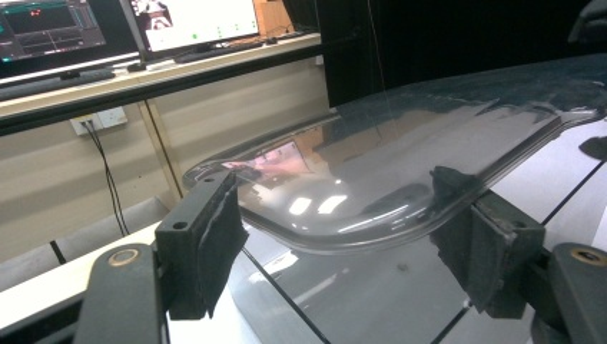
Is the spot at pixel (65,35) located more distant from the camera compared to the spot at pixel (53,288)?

Yes.

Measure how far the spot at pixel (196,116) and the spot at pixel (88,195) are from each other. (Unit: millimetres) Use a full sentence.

The straight-line distance between the spot at pixel (196,116) and the spot at pixel (88,195) is 526 millimetres.

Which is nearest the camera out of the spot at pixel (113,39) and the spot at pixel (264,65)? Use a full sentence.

Weighing the spot at pixel (113,39) against the spot at pixel (264,65) for camera distance, the nearer is the spot at pixel (264,65).

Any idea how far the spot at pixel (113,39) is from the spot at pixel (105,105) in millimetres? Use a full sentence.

Between the spot at pixel (113,39) and the spot at pixel (105,105), the distance is 732 millimetres.

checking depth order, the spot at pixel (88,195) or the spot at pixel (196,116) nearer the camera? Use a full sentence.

Between the spot at pixel (196,116) and the spot at pixel (88,195), the nearer to the camera turns out to be the spot at pixel (88,195).

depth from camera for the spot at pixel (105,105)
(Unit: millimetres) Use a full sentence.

The distance from the camera to the spot at pixel (105,105) comes out to 845 millimetres.

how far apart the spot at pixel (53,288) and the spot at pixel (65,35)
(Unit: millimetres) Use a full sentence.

The distance of the spot at pixel (53,288) from the spot at pixel (65,35) is about 1399 millimetres.

